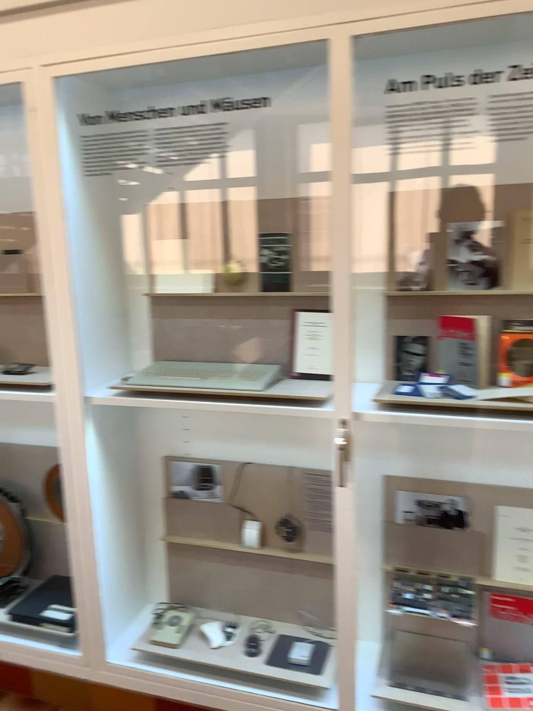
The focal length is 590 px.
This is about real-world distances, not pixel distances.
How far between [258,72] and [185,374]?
1013 millimetres

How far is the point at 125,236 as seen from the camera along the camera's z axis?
2141mm

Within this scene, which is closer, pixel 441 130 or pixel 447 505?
pixel 441 130

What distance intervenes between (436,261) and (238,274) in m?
0.65

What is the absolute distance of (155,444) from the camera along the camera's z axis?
90.4 inches

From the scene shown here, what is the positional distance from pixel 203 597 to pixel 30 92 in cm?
187

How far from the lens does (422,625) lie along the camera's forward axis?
2049 mm

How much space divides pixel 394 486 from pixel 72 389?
1125mm

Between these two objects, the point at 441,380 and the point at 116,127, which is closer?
the point at 441,380

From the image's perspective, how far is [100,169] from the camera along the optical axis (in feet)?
6.83

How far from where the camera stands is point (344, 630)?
182cm

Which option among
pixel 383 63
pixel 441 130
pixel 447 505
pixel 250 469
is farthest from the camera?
pixel 250 469

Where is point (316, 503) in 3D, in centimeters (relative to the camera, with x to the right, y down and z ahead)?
(18, 55, 208)

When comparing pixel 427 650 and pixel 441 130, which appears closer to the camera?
pixel 441 130

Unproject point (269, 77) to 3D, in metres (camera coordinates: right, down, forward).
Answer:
(0.01, -0.87, 1.90)

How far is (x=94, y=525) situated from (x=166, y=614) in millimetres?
464

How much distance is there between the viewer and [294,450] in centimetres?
206

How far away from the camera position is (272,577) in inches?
86.2

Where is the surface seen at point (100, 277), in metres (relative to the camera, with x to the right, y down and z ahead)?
(-0.59, -0.25, 2.11)

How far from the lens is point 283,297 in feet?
6.49

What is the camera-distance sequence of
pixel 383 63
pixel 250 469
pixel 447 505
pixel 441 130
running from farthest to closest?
pixel 250 469
pixel 447 505
pixel 383 63
pixel 441 130

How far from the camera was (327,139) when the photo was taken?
1.75 metres

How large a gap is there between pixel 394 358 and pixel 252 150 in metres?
0.84
